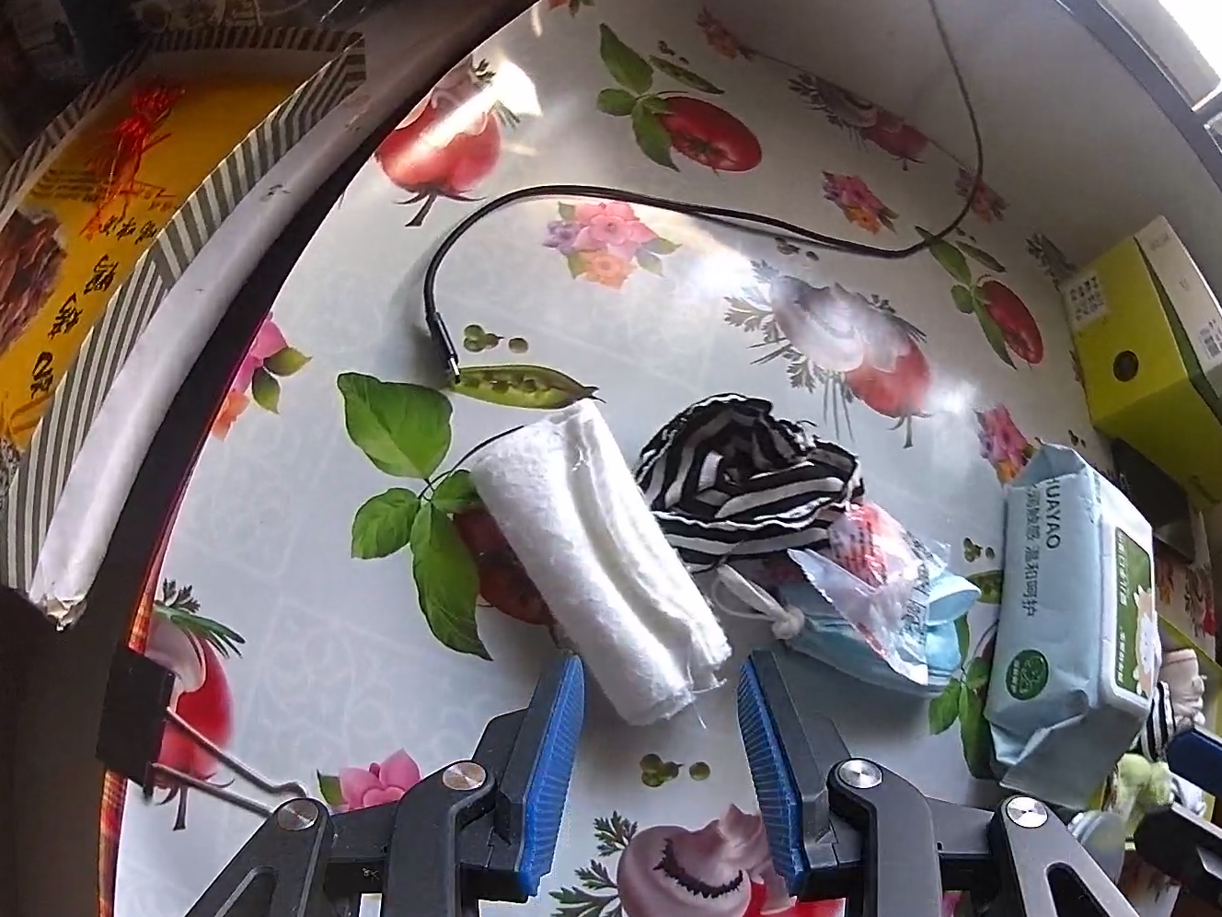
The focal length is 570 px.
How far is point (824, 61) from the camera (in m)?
0.31
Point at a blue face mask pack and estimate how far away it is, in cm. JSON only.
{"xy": [881, 625], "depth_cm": 17.3}
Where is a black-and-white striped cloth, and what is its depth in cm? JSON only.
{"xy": [747, 478], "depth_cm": 19.0}
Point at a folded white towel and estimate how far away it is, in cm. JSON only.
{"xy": [600, 551], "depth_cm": 17.4}
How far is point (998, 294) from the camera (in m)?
0.33
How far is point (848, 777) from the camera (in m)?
0.08
